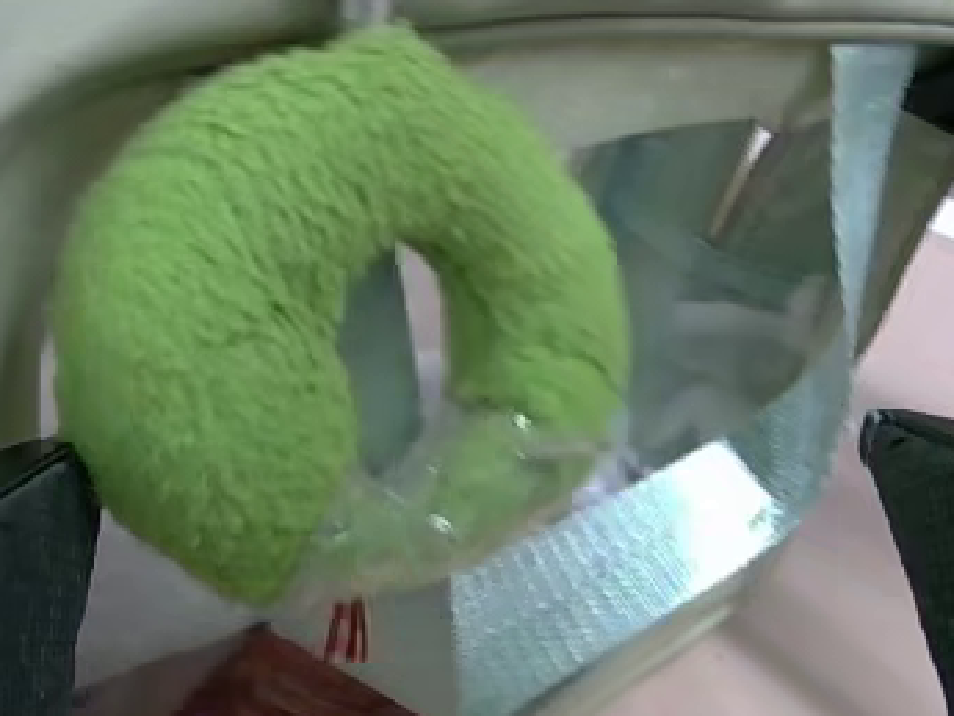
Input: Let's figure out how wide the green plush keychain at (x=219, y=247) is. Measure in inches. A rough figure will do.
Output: 2
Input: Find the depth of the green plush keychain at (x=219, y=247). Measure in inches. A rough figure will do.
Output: 4
